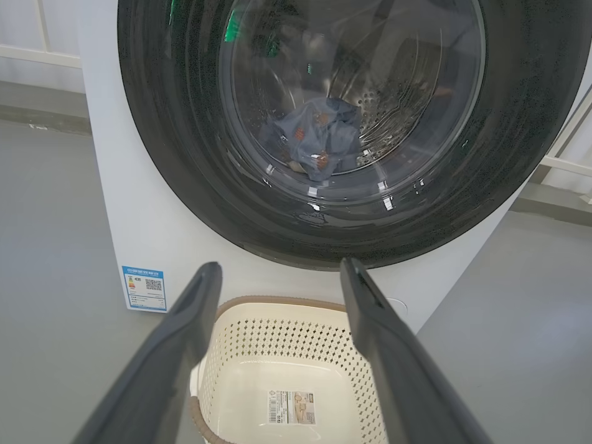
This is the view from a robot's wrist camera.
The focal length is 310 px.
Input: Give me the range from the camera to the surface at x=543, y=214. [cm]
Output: 121.8
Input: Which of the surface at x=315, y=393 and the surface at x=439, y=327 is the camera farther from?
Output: surface at x=439, y=327
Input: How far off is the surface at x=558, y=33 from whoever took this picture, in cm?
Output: 27.8
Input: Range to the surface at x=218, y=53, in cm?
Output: 31.8
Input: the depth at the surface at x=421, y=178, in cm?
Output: 39.7
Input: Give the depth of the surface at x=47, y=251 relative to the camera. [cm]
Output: 59.5
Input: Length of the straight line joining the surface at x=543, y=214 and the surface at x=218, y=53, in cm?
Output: 141.0
